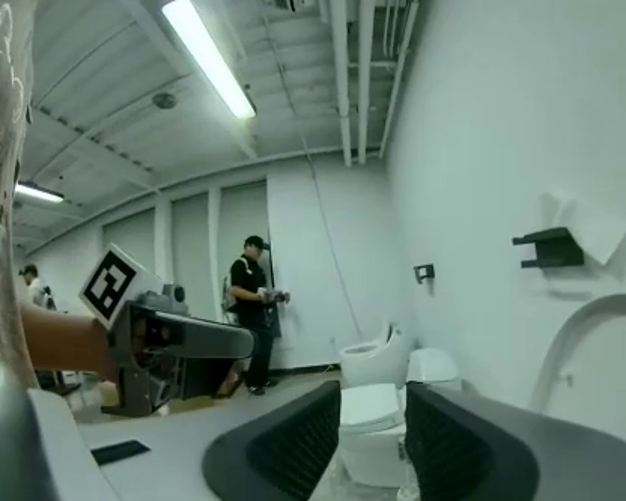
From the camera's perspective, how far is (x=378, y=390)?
104.0cm

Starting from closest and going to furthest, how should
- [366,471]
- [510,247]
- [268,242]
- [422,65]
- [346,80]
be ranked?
[510,247] < [366,471] < [422,65] < [346,80] < [268,242]

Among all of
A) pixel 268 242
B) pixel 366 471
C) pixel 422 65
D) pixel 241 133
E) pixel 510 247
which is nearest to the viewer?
pixel 510 247

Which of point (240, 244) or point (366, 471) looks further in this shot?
point (240, 244)

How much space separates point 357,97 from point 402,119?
1.572 ft

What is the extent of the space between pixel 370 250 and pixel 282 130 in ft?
5.918

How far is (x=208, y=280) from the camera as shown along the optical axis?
3.088 meters

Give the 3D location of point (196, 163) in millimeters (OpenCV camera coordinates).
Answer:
(-1626, -1176, 3015)

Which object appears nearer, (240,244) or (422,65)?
(422,65)

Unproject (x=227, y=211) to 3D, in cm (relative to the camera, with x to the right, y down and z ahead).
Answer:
(-118.1, -53.7, 317.7)

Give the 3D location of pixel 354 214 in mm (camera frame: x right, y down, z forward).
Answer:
(496, -450, 2746)

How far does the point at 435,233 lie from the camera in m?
1.324

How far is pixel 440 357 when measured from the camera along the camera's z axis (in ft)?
2.797

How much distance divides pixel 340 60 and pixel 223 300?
287.7 centimetres

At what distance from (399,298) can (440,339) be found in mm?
1110

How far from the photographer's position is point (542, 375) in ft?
0.836

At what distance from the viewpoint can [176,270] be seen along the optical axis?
3242 millimetres

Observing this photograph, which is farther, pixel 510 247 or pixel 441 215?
pixel 441 215

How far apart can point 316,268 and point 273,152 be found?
1.597m

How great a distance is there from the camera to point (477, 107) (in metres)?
0.674

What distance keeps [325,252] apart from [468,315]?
77.11 inches

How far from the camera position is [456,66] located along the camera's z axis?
75.4 centimetres

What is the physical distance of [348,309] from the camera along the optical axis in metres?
2.633
